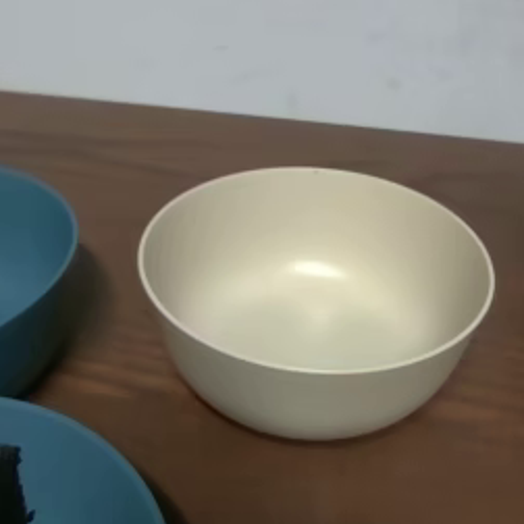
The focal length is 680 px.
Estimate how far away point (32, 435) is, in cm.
22.6
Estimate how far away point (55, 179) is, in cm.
49.1
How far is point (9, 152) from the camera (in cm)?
52.0
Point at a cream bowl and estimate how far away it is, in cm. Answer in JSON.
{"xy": [317, 275], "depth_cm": 39.9}
